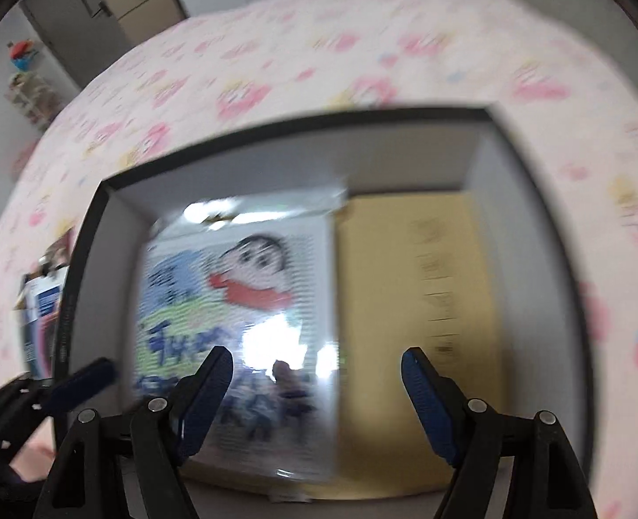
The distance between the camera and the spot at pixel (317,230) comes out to 7.5 inches.
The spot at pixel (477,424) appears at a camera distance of 2.3 inches.
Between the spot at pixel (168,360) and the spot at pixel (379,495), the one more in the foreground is the spot at pixel (379,495).
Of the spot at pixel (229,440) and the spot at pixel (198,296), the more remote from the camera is the spot at pixel (198,296).
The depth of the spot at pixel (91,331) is 6.1 inches.
